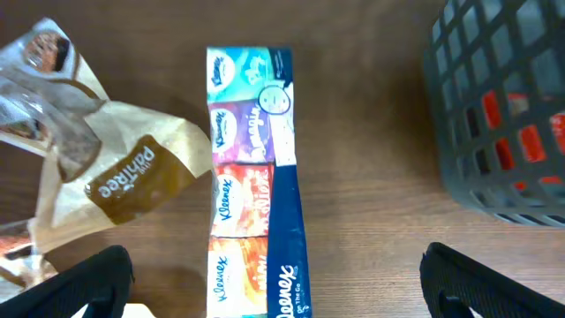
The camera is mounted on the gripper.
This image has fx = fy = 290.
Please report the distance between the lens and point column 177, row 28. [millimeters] 318
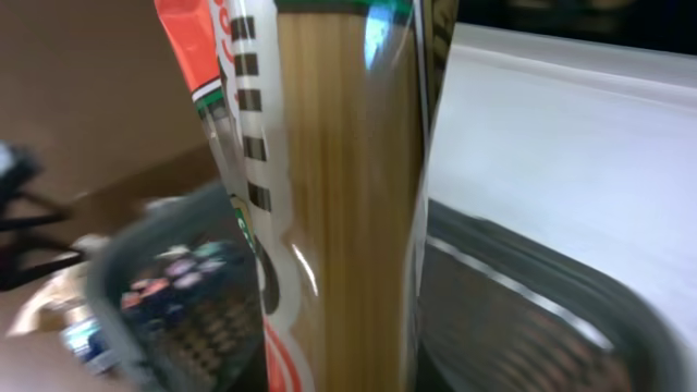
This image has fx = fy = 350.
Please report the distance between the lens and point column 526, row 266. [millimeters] 312
